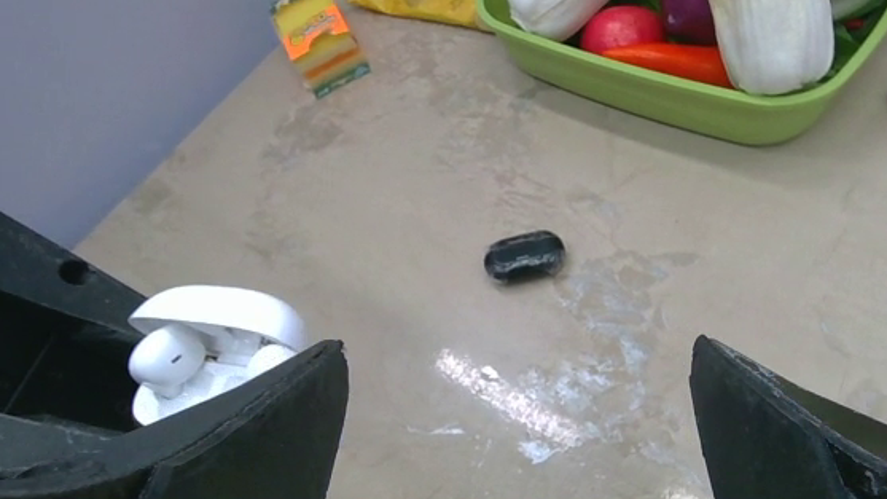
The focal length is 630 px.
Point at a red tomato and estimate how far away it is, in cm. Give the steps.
Pixel: (621, 29)
Edge pixels: (581, 36), (660, 18)
Span in pixels = sqrt((660 - 581)^2 + (36 - 18)^2) = 81 px
Real span ≈ 6.9 cm
Depth = focal length * real span / span in pixels = 630 * 6.9 / 81 = 53.7 cm
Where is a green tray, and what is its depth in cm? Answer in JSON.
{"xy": [717, 125], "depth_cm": 52.5}
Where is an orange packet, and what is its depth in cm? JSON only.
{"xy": [319, 37], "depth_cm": 67.1}
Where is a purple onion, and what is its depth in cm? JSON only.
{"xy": [688, 0], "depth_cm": 50.0}
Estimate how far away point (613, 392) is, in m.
0.460
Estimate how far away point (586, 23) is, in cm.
55.7
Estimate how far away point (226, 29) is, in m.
0.731
